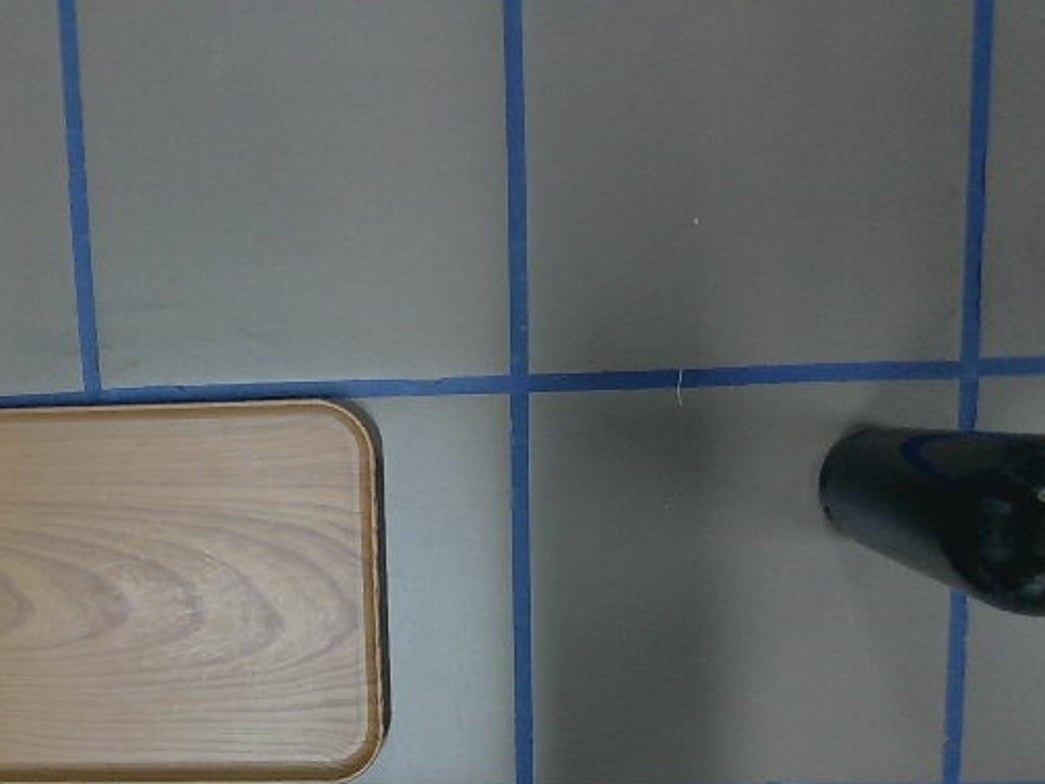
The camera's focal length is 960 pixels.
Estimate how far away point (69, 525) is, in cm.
55.3
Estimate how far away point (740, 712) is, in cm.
54.5
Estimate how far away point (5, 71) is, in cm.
52.7
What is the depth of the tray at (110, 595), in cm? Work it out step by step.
Actual span ~ 22.1 cm
Edges: (110, 409), (120, 780)
Span in pixels = sqrt((120 - 110)**2 + (780 - 409)**2) = 371 px
Depth = focal length * actual span / span in pixels = 960 * 22.1 / 371 = 57.2 cm
